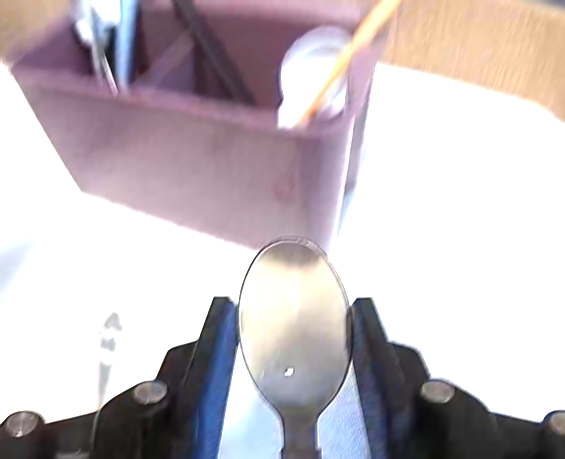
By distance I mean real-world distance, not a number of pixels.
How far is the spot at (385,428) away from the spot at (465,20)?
30.6 centimeters.
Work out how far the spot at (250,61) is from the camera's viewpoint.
22.3 centimeters.
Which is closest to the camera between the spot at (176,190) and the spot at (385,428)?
The spot at (385,428).
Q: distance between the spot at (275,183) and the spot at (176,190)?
6.1 centimeters.
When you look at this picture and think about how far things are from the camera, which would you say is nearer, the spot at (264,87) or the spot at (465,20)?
The spot at (264,87).
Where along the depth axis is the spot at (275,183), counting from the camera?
18.8 centimeters.
